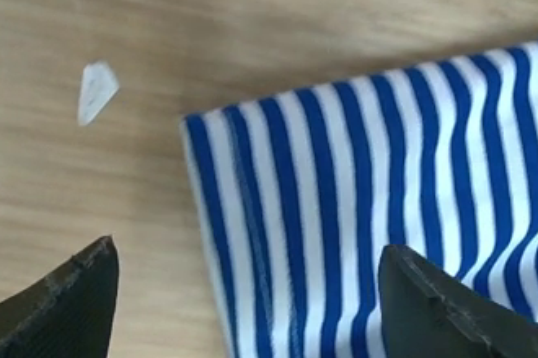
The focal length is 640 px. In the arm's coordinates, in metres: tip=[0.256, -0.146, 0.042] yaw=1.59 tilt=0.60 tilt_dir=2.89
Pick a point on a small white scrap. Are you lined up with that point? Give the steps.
Small white scrap: pixel (100, 85)
Going straight down, the gripper lands at: (237, 223)
Error right in the image ≈ -0.033 m
Error up in the image ≈ 0.037 m
Image right, in the arm's axes = (cos(yaw), sin(yaw)) = (cos(1.59), sin(1.59)) = (-0.019, 1.000)
Image up, in the arm's axes = (-sin(yaw), cos(yaw)) = (-1.000, -0.019)
Move = error right × image right + error up × image up = -0.033 × (-0.019, 1.000) + 0.037 × (-1.000, -0.019) = (-0.036, -0.034) m
New position = tip + move = (0.256, -0.146) + (-0.036, -0.034) = (0.220, -0.180) m
Length of the move = √((-0.036)² + (-0.034)²) = 0.050 m
Lined up (within 0.02 m)? 0.050 ≥ 0.02, so no
